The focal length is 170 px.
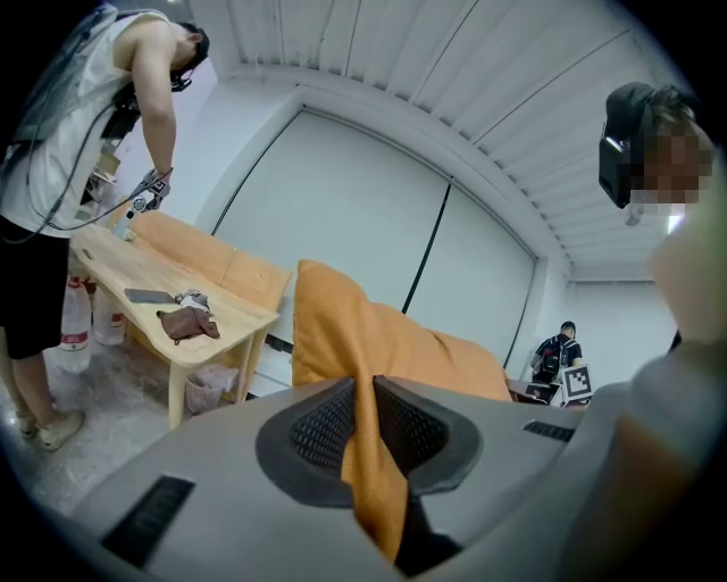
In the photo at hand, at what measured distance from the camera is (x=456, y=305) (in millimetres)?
1521

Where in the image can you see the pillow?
(375,342)

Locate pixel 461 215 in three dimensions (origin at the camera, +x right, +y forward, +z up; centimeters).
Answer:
(105.4, 153.5, 82.6)

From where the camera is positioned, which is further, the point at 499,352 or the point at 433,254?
the point at 499,352

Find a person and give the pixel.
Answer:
(68, 172)

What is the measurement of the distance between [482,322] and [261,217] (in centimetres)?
231.9

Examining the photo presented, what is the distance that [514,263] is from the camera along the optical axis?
1712mm

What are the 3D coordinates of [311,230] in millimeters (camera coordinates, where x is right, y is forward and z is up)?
(-380, 1271, 508)

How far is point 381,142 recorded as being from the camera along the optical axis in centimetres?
136.6

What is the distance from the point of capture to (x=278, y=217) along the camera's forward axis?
4.002ft

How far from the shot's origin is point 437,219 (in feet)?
4.854

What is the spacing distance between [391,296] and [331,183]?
108.3 cm

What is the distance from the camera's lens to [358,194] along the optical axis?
4.378ft

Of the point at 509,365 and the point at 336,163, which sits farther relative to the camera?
the point at 509,365

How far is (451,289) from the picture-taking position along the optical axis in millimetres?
1507

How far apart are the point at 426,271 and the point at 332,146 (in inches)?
57.17

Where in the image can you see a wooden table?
(172, 313)

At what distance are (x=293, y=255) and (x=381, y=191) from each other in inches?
36.64

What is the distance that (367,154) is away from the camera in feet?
4.403
